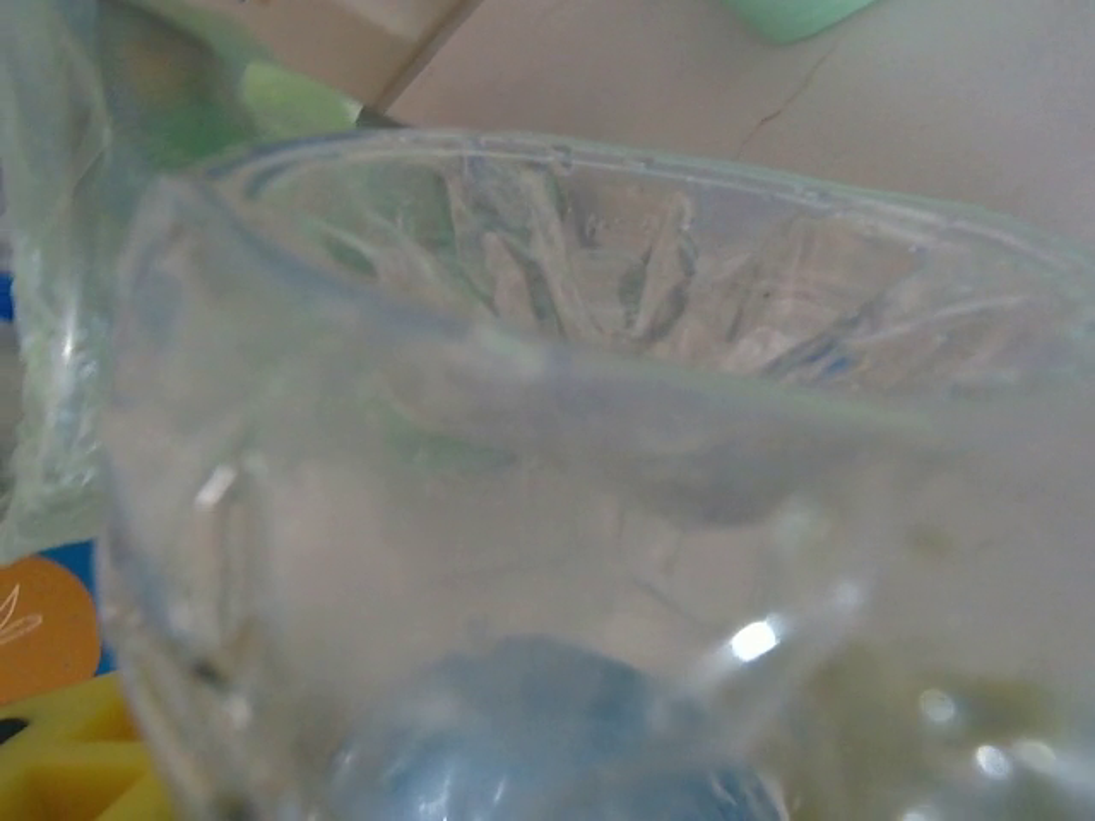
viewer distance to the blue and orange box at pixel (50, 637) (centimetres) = 64.6
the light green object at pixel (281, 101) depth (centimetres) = 27.2
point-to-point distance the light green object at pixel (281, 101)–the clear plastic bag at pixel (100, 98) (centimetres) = 8.1
